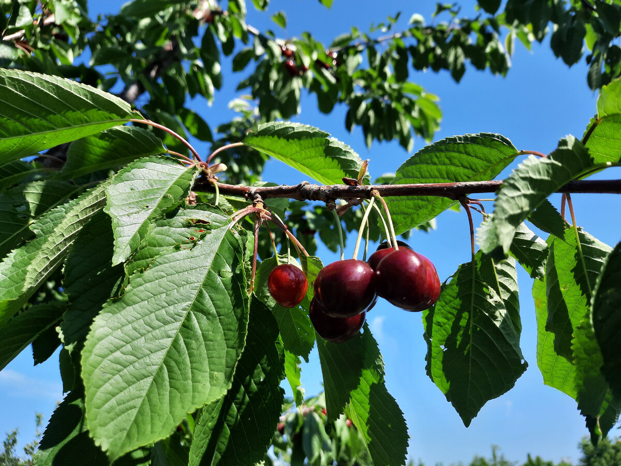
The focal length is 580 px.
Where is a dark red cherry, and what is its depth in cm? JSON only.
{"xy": [407, 280], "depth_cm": 20.0}
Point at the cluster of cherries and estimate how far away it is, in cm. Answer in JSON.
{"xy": [358, 288], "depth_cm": 20.0}
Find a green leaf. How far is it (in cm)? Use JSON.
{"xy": [167, 340], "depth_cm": 18.7}
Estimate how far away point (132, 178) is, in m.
0.221
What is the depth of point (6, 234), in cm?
27.1
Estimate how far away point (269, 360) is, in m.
0.219
